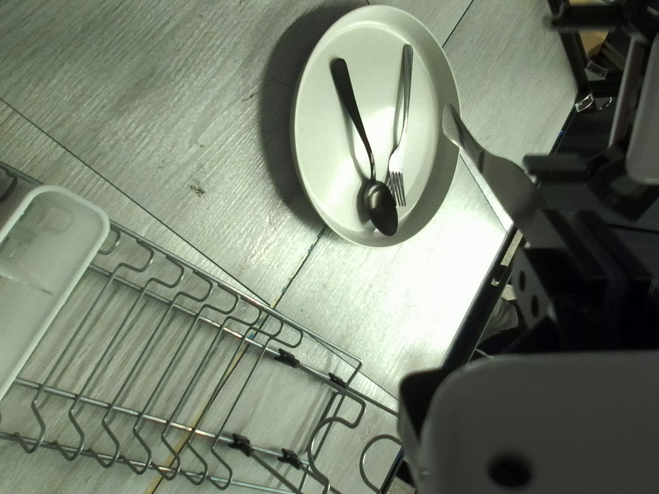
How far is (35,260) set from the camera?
320 millimetres

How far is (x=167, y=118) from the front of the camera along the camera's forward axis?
0.407 m

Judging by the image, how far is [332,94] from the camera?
19.96 inches

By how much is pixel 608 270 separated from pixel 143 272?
1.204 feet

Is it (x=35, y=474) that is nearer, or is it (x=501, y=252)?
(x=35, y=474)

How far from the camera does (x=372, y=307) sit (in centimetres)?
59.6

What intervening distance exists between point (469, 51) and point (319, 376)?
45.6 centimetres

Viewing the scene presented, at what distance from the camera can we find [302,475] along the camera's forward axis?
55.9 centimetres

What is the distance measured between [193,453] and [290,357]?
0.126m

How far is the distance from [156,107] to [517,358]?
0.384 meters

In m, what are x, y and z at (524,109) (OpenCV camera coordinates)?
(0.302, -0.214, 0.742)

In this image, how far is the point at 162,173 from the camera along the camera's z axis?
1.349 ft

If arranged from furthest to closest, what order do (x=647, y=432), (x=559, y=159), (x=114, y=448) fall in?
(x=114, y=448) > (x=559, y=159) > (x=647, y=432)

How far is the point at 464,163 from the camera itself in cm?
66.9

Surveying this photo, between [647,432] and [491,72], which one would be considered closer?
[647,432]

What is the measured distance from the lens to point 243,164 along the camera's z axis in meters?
0.456

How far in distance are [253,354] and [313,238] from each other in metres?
0.131

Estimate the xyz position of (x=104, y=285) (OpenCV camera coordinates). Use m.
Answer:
(-0.172, 0.030, 0.394)

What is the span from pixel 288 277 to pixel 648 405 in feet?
1.474

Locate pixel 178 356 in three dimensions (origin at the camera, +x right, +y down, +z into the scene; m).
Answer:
(-0.131, 0.096, 0.443)

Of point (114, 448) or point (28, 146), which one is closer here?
point (28, 146)

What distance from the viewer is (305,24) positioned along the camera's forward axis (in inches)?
18.73

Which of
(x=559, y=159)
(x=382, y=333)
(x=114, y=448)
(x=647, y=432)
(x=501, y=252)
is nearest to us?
(x=647, y=432)
